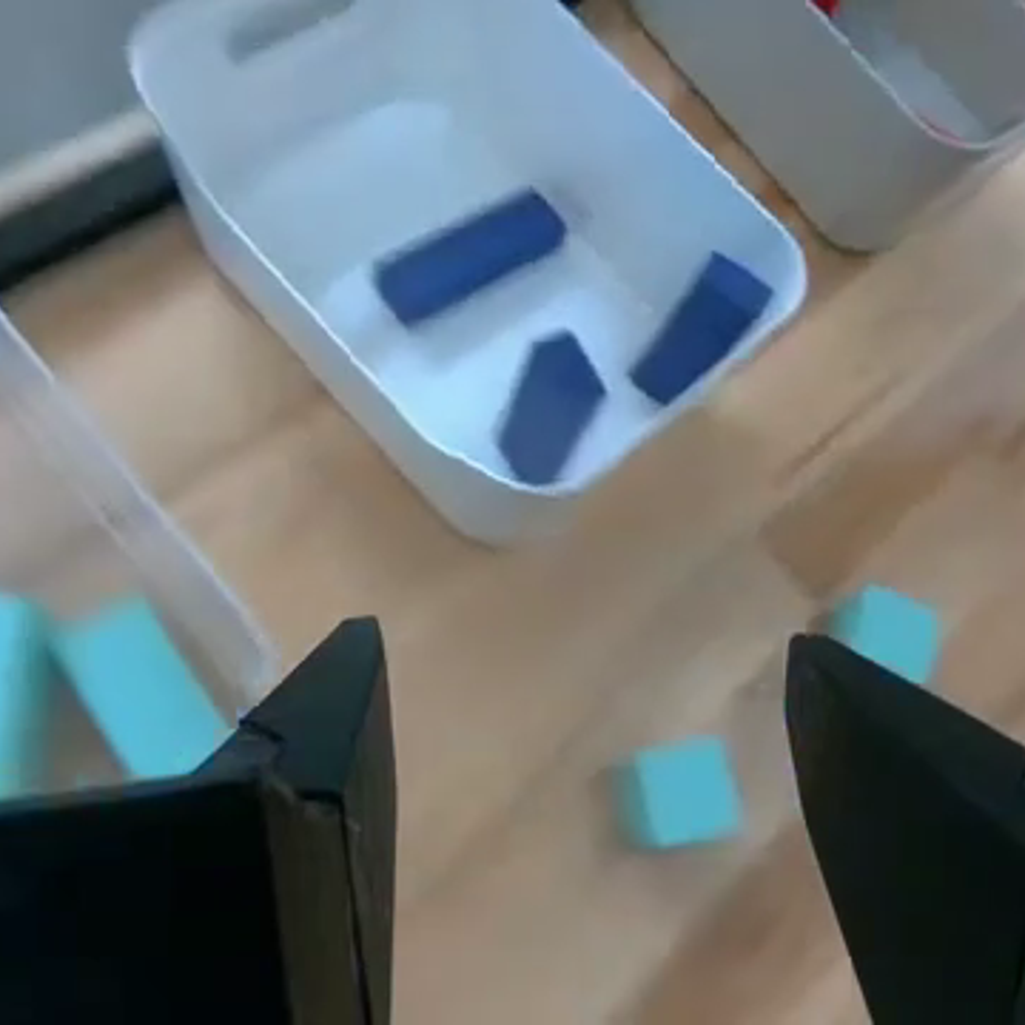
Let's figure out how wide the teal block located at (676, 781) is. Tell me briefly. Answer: It's about 38 millimetres across.
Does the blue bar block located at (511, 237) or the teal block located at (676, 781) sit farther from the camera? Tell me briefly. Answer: The blue bar block, by depth.
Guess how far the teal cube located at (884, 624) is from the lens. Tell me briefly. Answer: The depth is 329 millimetres.
